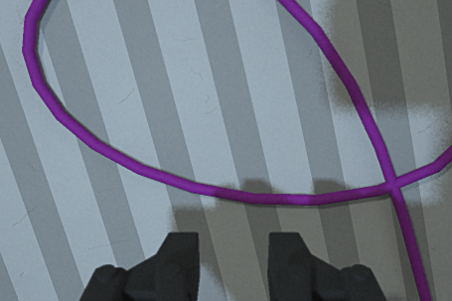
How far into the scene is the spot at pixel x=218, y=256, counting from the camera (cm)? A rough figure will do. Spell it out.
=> twenty-one centimetres
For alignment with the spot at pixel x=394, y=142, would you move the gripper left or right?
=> right
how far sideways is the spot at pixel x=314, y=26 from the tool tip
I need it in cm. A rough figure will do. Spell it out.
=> three centimetres right
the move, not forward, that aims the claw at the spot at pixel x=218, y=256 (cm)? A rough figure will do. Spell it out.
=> one centimetre left; five centimetres down
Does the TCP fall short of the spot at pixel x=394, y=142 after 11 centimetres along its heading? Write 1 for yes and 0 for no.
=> 0
